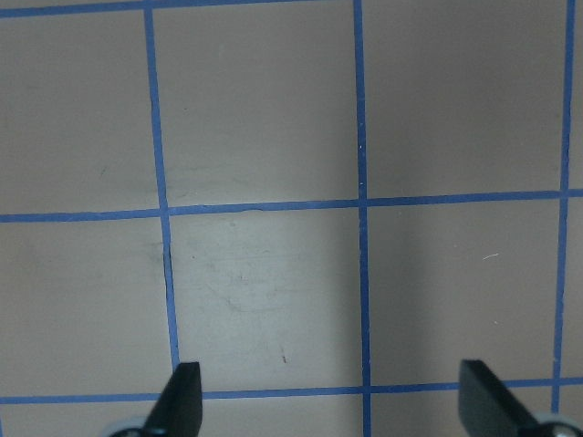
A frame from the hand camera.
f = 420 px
1. How far is the surface at 379,329 from me, looking through this camera?
The depth at the surface at 379,329 is 528 millimetres.
2. Depth of the surface at 509,198 from the viewer?
In this image, the depth of the surface at 509,198 is roughly 504 millimetres.
3. Estimate the distance that separates the surface at 379,329 and the surface at 90,401.
Between the surface at 379,329 and the surface at 90,401, the distance is 384 millimetres.
4. Say the depth of the surface at 348,304.
From the lens, the surface at 348,304 is about 525 millimetres away.
5. Is the surface at 90,401 less than 300 millimetres out from the lens? Write 1 for yes and 0 for no.
0
6. What's the range from the camera to the surface at 325,161?
The depth at the surface at 325,161 is 503 millimetres.
